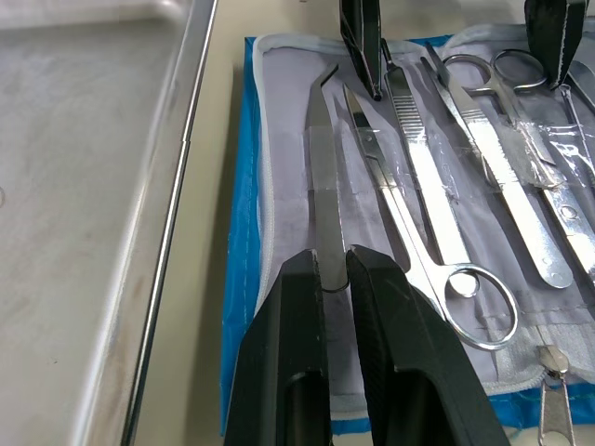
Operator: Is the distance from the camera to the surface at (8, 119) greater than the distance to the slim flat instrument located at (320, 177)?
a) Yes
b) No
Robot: a)
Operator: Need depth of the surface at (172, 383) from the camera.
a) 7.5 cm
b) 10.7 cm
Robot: b)
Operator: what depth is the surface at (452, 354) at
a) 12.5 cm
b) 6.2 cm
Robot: b)
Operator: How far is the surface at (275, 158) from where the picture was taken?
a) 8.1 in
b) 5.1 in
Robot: b)
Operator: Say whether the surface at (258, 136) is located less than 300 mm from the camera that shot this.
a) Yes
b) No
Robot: a)
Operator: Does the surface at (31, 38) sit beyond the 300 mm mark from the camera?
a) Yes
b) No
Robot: b)
